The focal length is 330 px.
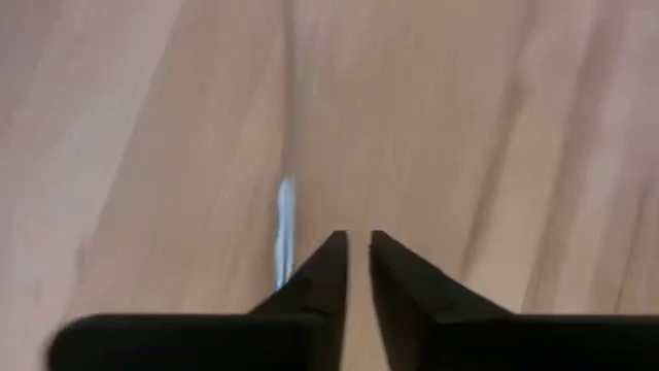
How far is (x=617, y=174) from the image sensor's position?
216 mm

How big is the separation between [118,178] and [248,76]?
80 millimetres

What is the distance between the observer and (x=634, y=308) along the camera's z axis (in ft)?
0.690

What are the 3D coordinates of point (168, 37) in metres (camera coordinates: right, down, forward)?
(-0.082, -0.076, 0.166)

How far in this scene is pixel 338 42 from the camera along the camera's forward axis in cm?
18.4

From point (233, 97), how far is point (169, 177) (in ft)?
0.167

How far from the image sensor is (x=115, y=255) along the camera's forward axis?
0.153 meters

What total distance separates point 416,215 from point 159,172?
0.135 m

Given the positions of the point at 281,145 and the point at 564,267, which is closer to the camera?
the point at 281,145

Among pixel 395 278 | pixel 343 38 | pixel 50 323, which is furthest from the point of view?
pixel 343 38

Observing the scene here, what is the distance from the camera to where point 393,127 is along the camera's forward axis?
187 mm

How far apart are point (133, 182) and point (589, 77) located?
280 mm

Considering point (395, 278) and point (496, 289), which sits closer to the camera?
point (395, 278)

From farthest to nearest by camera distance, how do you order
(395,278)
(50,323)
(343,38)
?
(343,38) → (50,323) → (395,278)

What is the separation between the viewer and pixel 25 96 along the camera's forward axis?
0.494ft

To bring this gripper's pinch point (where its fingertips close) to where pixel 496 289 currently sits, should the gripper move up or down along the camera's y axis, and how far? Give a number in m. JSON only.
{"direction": "down", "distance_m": 0.039}

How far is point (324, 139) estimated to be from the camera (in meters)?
0.178

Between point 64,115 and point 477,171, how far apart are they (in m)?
0.215

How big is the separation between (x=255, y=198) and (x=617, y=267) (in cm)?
22.9

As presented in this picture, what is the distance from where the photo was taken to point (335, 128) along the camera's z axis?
0.591 feet

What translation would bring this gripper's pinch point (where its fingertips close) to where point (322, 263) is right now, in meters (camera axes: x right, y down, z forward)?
(-0.012, -0.001, -0.030)

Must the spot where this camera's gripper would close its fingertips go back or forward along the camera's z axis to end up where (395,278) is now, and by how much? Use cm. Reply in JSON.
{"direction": "back", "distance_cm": 3.5}

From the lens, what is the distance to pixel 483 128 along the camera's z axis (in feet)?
0.652

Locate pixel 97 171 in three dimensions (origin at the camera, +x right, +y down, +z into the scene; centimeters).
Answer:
(-11.0, -0.8, 15.4)

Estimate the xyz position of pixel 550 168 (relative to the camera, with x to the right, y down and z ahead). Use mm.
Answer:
(136, -13, 206)

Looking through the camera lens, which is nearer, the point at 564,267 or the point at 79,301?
the point at 79,301

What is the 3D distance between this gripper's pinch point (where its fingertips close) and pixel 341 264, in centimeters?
3.0
